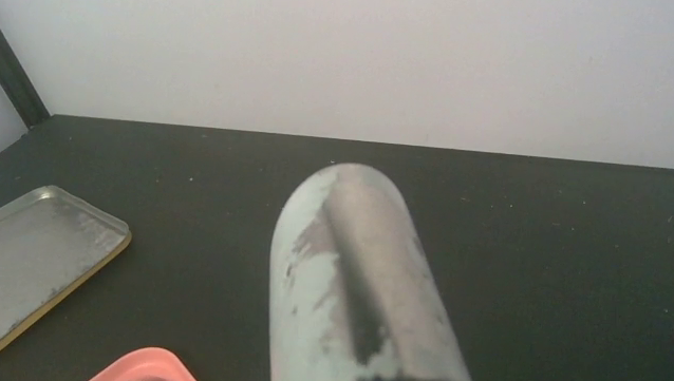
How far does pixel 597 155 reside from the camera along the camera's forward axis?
0.514 m

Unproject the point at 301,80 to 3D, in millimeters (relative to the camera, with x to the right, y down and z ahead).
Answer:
(-44, -137, 571)

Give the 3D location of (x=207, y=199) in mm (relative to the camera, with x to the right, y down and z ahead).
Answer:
(-146, 11, 518)

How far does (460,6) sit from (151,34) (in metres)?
0.391

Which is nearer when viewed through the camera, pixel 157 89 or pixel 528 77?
pixel 528 77

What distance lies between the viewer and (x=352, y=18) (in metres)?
0.501

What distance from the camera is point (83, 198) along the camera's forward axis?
21.51 inches

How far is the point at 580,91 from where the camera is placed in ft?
1.558

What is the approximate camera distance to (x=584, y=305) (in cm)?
36.1

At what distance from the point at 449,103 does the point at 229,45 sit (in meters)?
0.278

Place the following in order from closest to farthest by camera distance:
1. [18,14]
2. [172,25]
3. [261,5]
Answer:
[261,5]
[172,25]
[18,14]

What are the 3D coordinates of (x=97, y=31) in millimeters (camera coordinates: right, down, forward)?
(-323, -215, 619)

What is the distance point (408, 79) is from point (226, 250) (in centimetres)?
27.7

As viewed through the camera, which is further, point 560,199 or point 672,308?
point 560,199

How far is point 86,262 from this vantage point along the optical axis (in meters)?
0.452

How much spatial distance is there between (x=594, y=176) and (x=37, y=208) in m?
0.626

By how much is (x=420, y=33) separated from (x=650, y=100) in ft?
0.801

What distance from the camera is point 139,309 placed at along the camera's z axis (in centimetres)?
40.6

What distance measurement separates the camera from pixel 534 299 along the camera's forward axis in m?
0.371

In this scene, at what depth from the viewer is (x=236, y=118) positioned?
642 mm

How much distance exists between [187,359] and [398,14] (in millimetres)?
390

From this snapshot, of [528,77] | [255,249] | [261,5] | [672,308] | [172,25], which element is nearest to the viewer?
[672,308]

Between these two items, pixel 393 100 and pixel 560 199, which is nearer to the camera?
pixel 560 199
